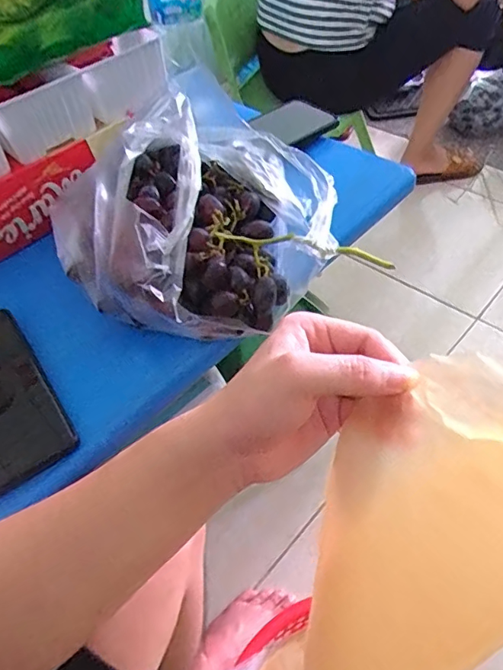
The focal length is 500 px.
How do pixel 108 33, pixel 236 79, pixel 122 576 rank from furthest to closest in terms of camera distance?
pixel 236 79 > pixel 108 33 > pixel 122 576

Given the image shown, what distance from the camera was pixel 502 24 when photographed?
67.97 inches

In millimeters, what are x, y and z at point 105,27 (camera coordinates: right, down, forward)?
(-151, -319, 526)

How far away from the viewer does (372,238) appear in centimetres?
133.7

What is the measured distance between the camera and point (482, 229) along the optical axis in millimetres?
1290

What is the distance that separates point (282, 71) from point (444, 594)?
1.177 m

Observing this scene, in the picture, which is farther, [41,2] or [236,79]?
[236,79]

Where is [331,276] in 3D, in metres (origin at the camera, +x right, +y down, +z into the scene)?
(0.192, -0.140, 1.189)

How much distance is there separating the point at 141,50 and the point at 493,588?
1.815 ft

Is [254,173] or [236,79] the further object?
[236,79]

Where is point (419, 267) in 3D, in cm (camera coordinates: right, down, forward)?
(42.0, -17.0, 124.4)

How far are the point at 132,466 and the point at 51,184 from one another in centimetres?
34.3

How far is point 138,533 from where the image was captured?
279 mm

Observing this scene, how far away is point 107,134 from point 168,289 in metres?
0.239

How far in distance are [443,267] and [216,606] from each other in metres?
0.915

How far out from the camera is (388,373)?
10.15 inches

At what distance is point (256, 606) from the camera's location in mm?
720

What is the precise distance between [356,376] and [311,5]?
109.4cm

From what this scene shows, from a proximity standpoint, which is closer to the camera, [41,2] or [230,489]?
[230,489]

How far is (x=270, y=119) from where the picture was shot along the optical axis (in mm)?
641

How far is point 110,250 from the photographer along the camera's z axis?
40.0cm

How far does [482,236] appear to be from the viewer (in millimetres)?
1280

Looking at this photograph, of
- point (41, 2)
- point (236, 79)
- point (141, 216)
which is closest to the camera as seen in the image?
point (141, 216)
